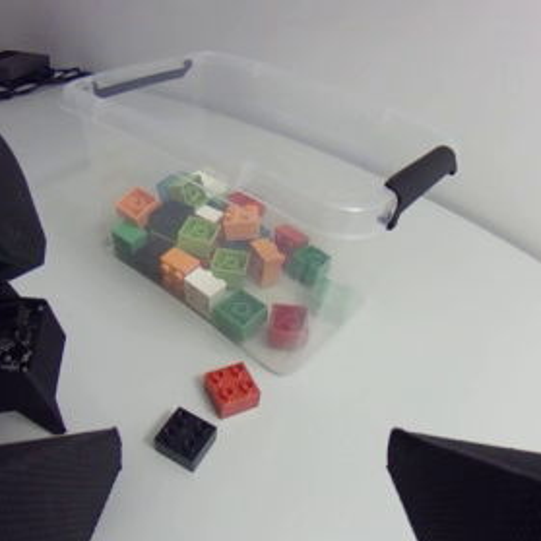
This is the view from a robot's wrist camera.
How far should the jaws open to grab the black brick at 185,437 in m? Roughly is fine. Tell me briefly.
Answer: 0.03m, roughly.
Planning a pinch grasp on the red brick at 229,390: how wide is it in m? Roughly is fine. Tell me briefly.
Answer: Probably around 0.04m.
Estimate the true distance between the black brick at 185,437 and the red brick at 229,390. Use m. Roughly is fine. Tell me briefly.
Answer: 0.05m
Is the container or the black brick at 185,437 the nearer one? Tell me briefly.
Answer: Closer: the black brick
